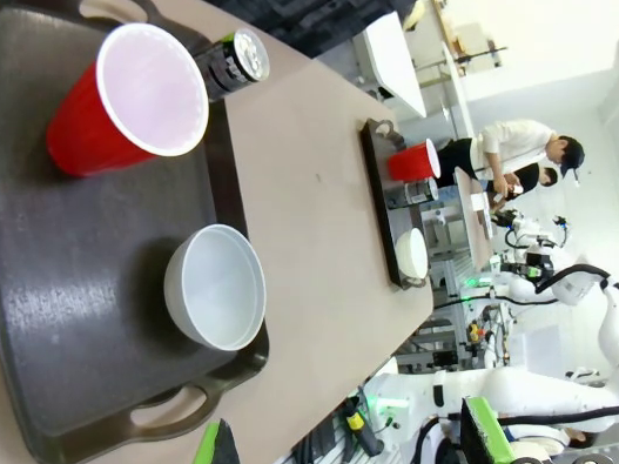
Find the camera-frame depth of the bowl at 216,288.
16.6 in
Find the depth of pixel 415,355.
116.9 in
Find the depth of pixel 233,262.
16.9 in
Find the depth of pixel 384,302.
35.5 in
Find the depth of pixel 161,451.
14.2 in
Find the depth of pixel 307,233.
26.2 in
